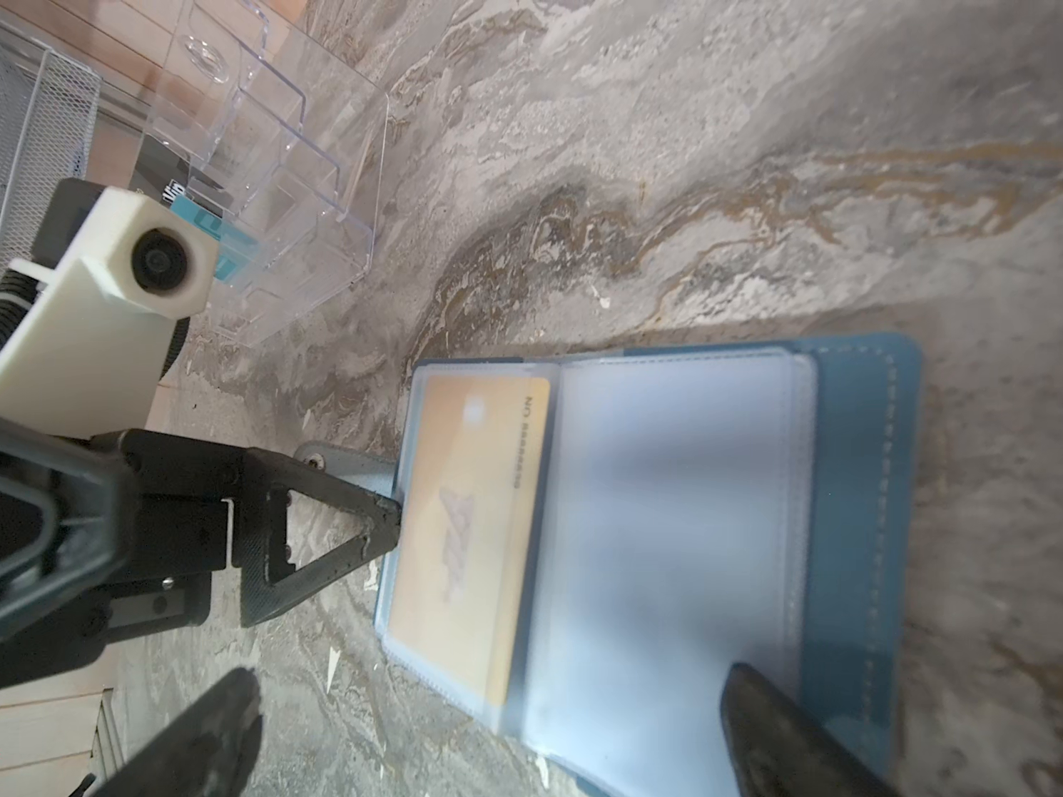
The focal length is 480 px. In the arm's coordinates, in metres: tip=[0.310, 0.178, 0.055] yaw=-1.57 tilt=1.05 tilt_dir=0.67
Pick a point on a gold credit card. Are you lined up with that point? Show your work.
Gold credit card: at (481, 429)
Going straight down, the gripper lands at: (576, 669)
Error right in the picture ≈ -0.030 m
Error up in the picture ≈ 0.060 m
Picture right, in the arm's axes = (cos(yaw), sin(yaw)) = (cos(-1.57), sin(-1.57)) = (0.001, -1.000)
Picture up, in the arm's axes = (-sin(yaw), cos(yaw)) = (1.000, 0.001)
Move = error right · picture right + error up · picture up = -0.030 · (0.001, -1.000) + 0.060 · (1.000, 0.001) = (0.060, 0.030) m
New position = tip + move = (0.310, 0.178) + (0.060, 0.030) = (0.370, 0.208) m
Length of the move = √(0.060² + 0.030²) = 0.067 m
Lined up (within 0.02 m)? 0.067 ≥ 0.02, so no
